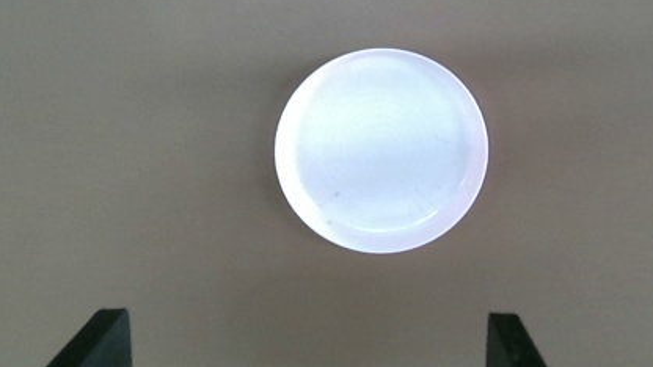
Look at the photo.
sideways move to the pink plate at x=383, y=149	right 41mm
gripper advance needed to reach the pink plate at x=383, y=149	378mm
